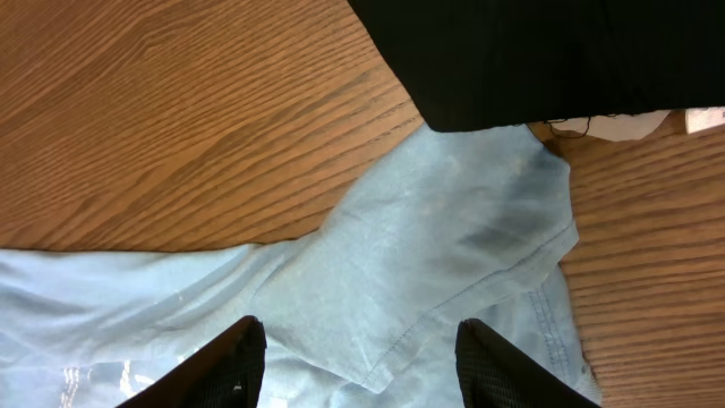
Can you tell how much farther the camera is from the spot at pixel (57,102) than from the spot at pixel (572,54)? Answer: 218 millimeters
Can you tell how much farther the camera is from the spot at pixel (212,326) than from the spot at pixel (562,237)? Answer: 95 millimeters
Can you tell how much farther the camera is from the spot at pixel (20,289) than from the spot at pixel (201,129)? Answer: 97 millimeters
At what distance from the camera does the spot at pixel (41,41) appear? Answer: 301 millimeters
The spot at pixel (57,102) is how far from the spot at pixel (562,237)? Answer: 398 millimeters
